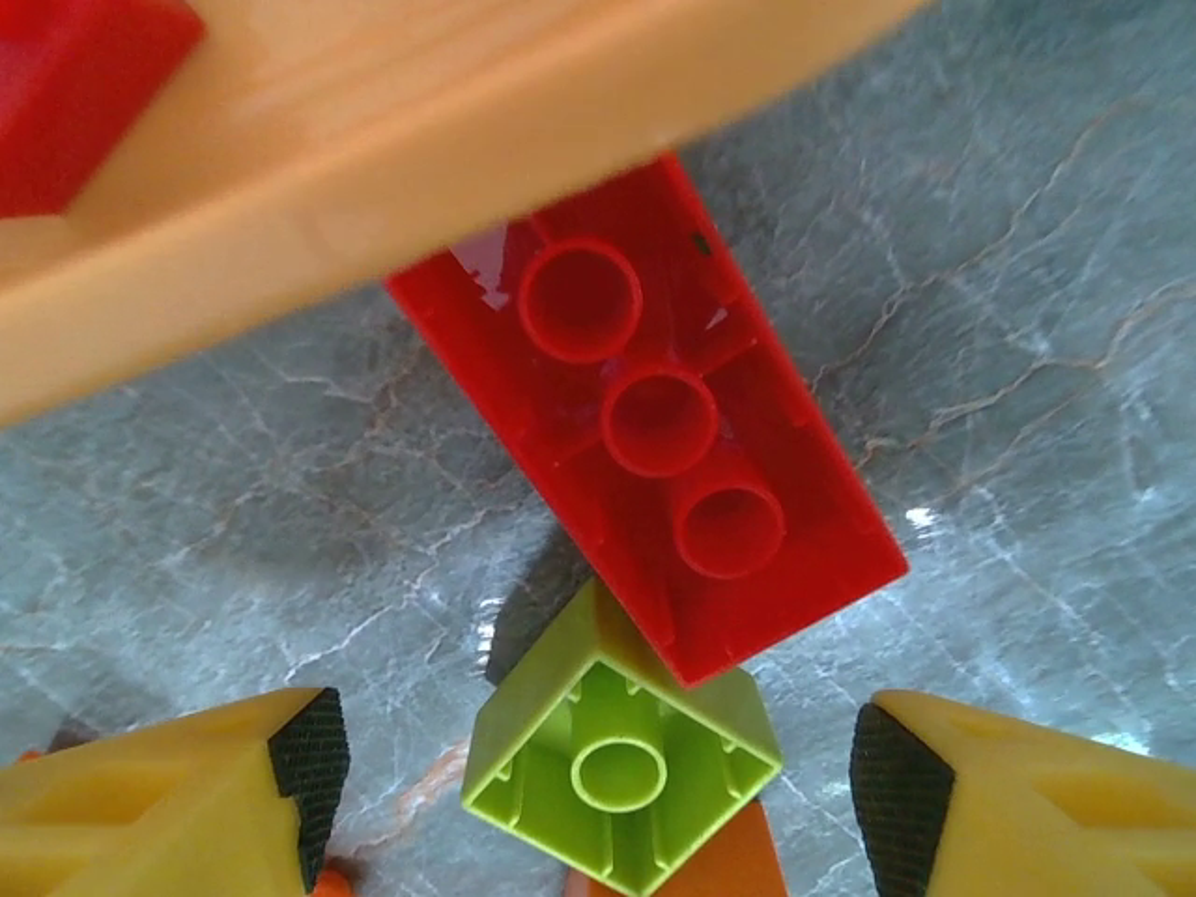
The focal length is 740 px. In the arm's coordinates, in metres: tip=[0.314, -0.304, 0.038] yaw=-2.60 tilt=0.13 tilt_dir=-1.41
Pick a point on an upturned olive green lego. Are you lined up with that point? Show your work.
Upturned olive green lego: at (621, 757)
Going straight down, the gripper lands at: (596, 702)
Offset right in the picture ≈ 0.003 m
Offset up in the picture ≈ -0.010 m
Picture right, in the arm's axes = (cos(yaw), sin(yaw)) = (cos(-2.60), sin(-2.60)) = (-0.857, -0.516)
Picture up, in the arm's axes = (-sin(yaw), cos(yaw)) = (0.516, -0.857)
Move = offset right · picture right + offset up · picture up = 0.003 · (-0.857, -0.516) + (-0.010) · (0.516, -0.857) = (-0.008, 0.007) m
Goal = tip + move = (0.314, -0.304) + (-0.008, 0.007) = (0.306, -0.297) m
Distance to move = √((-0.008)² + 0.007²) = 0.011 m
Lined up (within 0.02 m)? 0.011 < 0.02, so yes
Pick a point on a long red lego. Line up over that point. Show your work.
Long red lego: at (645, 421)
Going straight down, the gripper lands at: (596, 702)
Offset right in the picture ≈ 0.007 m
Offset up in the picture ≈ 0.039 m
Picture right, in the arm's axes = (cos(yaw), sin(yaw)) = (cos(-2.60), sin(-2.60)) = (-0.857, -0.516)
Picture up, in the arm's axes = (-sin(yaw), cos(yaw)) = (0.516, -0.857)
Move = offset right · picture right + offset up · picture up = 0.007 · (-0.857, -0.516) + 0.039 · (0.516, -0.857) = (0.014, -0.037) m
Goal = tip + move = (0.314, -0.304) + (0.014, -0.037) = (0.328, -0.341) m
Distance to move = √(0.014² + (-0.037)²) = 0.040 m
Lined up already (within 0.02 m)? 0.040 ≥ 0.02, so no
